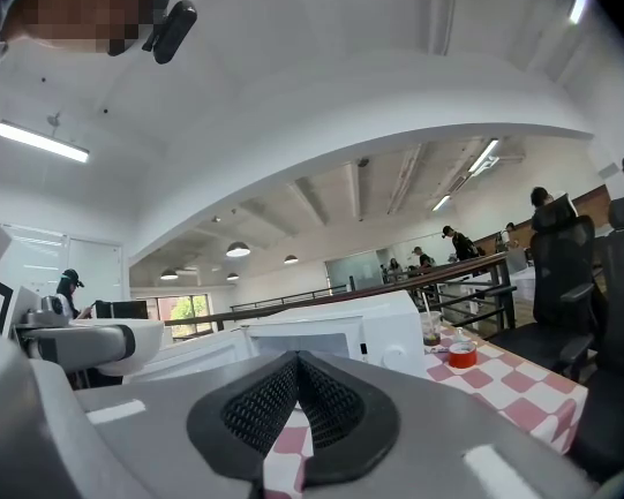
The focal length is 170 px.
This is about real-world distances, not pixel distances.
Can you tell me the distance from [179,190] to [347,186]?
3.835 m

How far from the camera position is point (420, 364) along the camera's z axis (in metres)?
0.228

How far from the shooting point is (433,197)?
15.885ft

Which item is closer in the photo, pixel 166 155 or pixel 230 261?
pixel 166 155

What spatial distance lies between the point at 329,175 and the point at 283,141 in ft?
8.666

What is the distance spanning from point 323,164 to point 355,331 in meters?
1.500

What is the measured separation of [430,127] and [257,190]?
5.537 ft

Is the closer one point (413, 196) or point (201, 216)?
point (201, 216)

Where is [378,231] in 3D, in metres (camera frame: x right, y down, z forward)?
(2.037, -0.571, 5.170)

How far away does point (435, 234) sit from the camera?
469.2 cm

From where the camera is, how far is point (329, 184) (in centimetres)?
432.9

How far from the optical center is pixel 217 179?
5.496 ft

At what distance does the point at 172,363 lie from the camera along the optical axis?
10.13 inches

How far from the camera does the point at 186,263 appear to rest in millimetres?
4983

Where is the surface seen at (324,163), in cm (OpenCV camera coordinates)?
(12.0, -77.4, 148.3)

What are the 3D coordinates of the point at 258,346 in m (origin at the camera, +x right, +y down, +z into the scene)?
(-0.152, 0.283, 0.449)

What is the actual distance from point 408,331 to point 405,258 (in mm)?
5284

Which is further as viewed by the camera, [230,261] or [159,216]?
[230,261]

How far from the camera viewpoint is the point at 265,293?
17.696 ft

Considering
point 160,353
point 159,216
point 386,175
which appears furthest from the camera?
point 386,175

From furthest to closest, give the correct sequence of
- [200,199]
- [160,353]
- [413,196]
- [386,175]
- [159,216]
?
[413,196]
[386,175]
[159,216]
[200,199]
[160,353]

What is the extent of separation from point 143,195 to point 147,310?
7.121ft

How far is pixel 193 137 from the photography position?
1.884 meters
